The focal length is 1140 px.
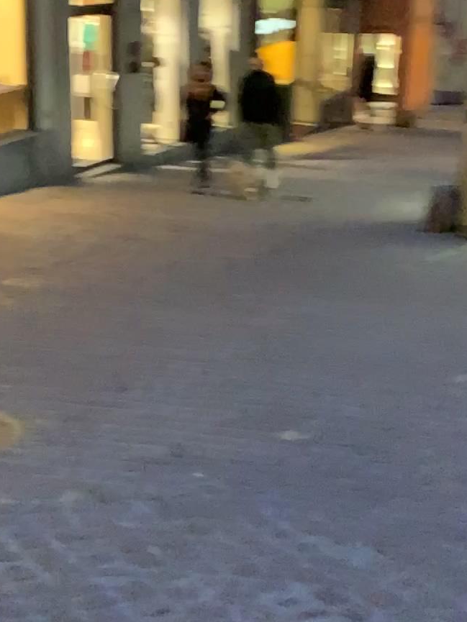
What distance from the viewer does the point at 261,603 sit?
2.80m

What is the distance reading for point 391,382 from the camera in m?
4.78

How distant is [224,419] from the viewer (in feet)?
13.8

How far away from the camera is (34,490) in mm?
3502

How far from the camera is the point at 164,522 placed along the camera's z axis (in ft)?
10.7
